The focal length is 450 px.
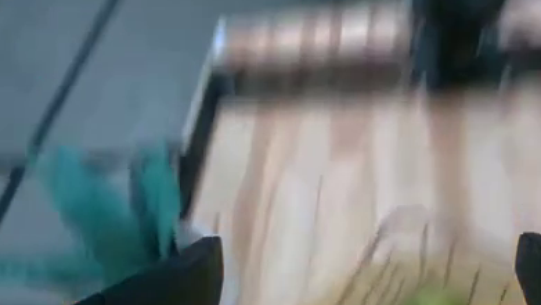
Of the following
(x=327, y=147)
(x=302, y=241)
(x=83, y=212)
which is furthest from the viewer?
(x=327, y=147)

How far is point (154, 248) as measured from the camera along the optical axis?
41.1 cm

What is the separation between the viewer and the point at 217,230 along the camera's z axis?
563mm

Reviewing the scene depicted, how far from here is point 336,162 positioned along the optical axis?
0.564m

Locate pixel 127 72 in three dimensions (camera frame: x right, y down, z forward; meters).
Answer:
(-0.663, -0.373, 2.244)

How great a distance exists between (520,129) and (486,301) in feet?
0.710

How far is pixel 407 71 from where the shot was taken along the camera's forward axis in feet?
2.008

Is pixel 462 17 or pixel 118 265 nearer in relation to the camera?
pixel 118 265

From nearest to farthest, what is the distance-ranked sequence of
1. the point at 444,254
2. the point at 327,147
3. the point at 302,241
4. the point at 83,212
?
1. the point at 83,212
2. the point at 444,254
3. the point at 302,241
4. the point at 327,147

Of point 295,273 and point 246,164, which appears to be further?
point 246,164

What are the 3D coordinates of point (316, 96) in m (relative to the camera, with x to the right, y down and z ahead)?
(0.067, -0.079, 0.638)

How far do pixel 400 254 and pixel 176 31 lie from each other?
6.803 ft

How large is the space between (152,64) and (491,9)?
1.908m

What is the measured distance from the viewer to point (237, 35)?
0.754 metres

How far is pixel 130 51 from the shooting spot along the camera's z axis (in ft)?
7.671

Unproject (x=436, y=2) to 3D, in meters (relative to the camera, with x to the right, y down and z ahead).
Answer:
(0.207, -0.187, 0.545)

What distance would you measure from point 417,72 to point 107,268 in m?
0.448

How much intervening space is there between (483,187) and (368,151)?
0.146 m

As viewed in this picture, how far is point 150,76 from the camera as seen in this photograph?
2180mm

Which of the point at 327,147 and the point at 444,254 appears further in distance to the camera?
the point at 327,147

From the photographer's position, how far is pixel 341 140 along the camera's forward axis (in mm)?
581

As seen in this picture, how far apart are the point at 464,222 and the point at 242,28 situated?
0.481 m

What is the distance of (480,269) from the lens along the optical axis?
43.2 centimetres
